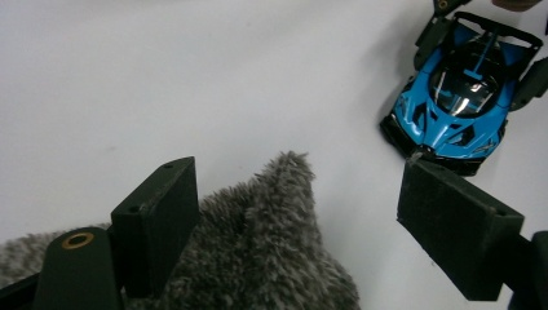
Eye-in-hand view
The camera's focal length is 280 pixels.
Q1. distance camera the cloth located at (278, 238)
Options: 2.2 centimeters | 4.6 centimeters | 9.4 centimeters | 19.2 centimeters
A1. 9.4 centimeters

Q2. distance camera the point at (221, 14)
Options: 26.1 centimeters | 14.7 centimeters | 8.3 centimeters | 4.7 centimeters
A2. 26.1 centimeters

Q3. distance camera the point at (432, 52)
Options: 20.5 centimeters | 44.1 centimeters
A3. 20.5 centimeters

Q4. distance camera the point at (78, 244)
Options: 25.2 centimeters | 12.5 centimeters | 6.2 centimeters
A4. 6.2 centimeters

Q5. distance camera the point at (469, 76)
Options: 11.9 centimeters | 7.5 centimeters | 30.0 centimeters | 18.9 centimeters
A5. 18.9 centimeters

Q6. distance camera the point at (74, 101)
Options: 19.6 centimeters | 33.2 centimeters | 11.6 centimeters
A6. 19.6 centimeters

Q7. i need the depth for the point at (69, 196)
Options: 25.1 centimeters | 10.2 centimeters | 16.0 centimeters
A7. 16.0 centimeters

Q8. Determine whether the point at (374, 140) is positioned at a distance of less than 10 centimeters from the camera.
Options: No | Yes
A8. No

